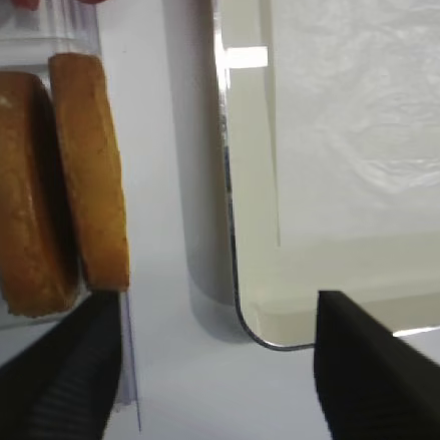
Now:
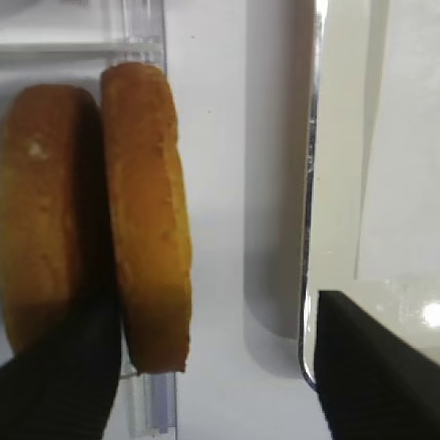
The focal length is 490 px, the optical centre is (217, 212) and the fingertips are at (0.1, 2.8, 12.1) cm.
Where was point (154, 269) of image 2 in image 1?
[92, 176]
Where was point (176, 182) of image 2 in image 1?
[106, 116]
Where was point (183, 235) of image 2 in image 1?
[113, 150]
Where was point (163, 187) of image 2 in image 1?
[96, 118]
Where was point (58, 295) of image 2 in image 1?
[23, 200]
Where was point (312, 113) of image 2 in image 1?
[221, 97]
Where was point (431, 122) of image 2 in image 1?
[319, 109]
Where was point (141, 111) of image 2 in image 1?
[78, 71]
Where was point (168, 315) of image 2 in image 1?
[106, 214]
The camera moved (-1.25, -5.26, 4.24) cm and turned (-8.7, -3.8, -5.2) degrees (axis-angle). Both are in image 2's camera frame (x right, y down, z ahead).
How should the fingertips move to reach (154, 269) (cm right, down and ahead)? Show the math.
In image 1: (92, 176)
Lens distortion: small
Without the rotation = (92, 176) rotated by (8.7, 3.8, 5.2) degrees = (131, 91)
Disparity in y = 91 − 269 = -178 px
Pixels from centre = 91 − 212 = -121 px
Depth = (focal length × move down − pixels from centre × move ahead) / disparity = (490 × (-5.26) − (-121) × 4.24) / (-178) = (-2577.4 − (-513.04)) / (-178) = -2064.36 / (-178) = 11.6 cm
Right of the camera = (x − centre x) × depth / focal length = (154 − 217) × 11.6 / 490 = -1.5 cm
Down from the camera = (y − centre y) × depth / focal length = (269 − 212) × 11.6 / 490 = 1.3 cm
Offset = (right, down, depth) − fingertips = (-1.5, 1.3, 11.6) − (0.1, 2.8, 12.1) = (-1.6, -1.5, -0.5) cm
If I closed now, would that point be between the fingertips? maybe
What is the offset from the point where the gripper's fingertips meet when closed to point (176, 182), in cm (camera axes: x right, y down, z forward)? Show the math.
In image 1: (106, 116)
Lens distortion: small
Without the rotation = (106, 116) rotated by (8.7, 3.8, 5.2) degrees = (148, 29)
Disparity in y = 29 − 182 = -153 px
Pixels from centre = 29 − 212 = -183 px
Depth = (focal length × move down − pixels from centre × move ahead) / disparity = (490 × (-5.26) − (-183) × 4.24) / (-153) = (-2577.4 − (-775.92)) / (-153) = -1801.48 / (-153) = 11.8 cm
Right of the camera = (x − centre x) × depth / focal length = (176 − 217) × 11.8 / 490 = -1.0 cm
Down from the camera = (y − centre y) × depth / focal length = (182 − 212) × 11.8 / 490 = -0.7 cm
Offset = (right, down, depth) − fingertips = (-1.0, -0.7, 11.8) − (0.1, 2.8, 12.1) = (-1.1, -3.5, -0.3) cm
If I closed now, would that point be between the fingertips? no
